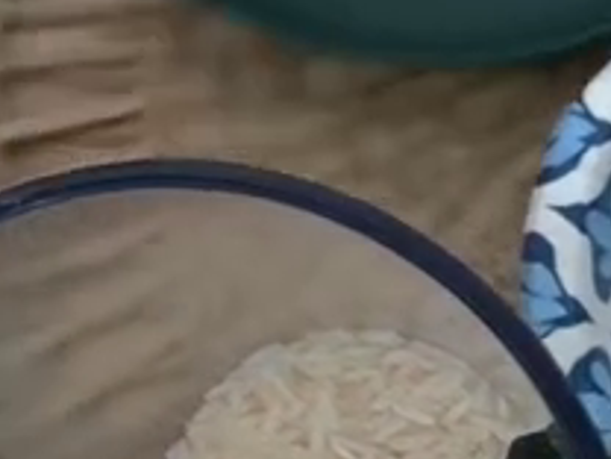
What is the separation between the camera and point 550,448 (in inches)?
3.82

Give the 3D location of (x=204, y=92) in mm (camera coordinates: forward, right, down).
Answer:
(257, -24, -34)

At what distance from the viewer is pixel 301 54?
25.5cm

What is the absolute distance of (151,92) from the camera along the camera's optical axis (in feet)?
0.85

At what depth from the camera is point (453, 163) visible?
24.2 centimetres

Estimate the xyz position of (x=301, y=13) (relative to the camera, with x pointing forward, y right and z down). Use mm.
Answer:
(234, 0, -50)

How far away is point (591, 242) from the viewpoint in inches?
7.15

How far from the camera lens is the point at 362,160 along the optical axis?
24.6 centimetres

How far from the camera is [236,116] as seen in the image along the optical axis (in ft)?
0.83

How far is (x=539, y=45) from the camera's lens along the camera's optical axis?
0.720ft

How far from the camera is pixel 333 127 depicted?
0.816 ft

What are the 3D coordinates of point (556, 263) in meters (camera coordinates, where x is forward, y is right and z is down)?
(0.177, 0.048, 0.006)
